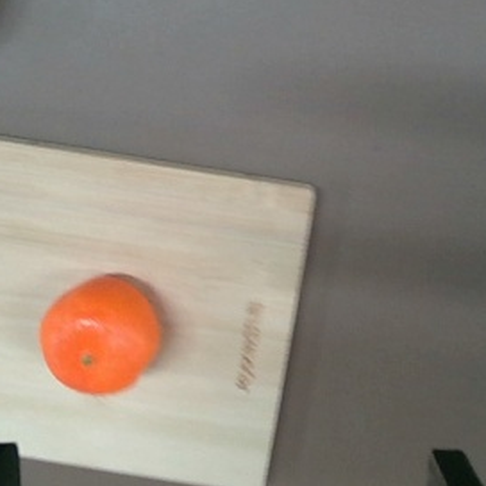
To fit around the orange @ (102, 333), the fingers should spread 7.5 cm.
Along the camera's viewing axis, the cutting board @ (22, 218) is 46.0 cm out.
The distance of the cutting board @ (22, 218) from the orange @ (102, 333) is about 10.1 cm.
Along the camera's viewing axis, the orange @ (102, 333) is 42.4 cm out.
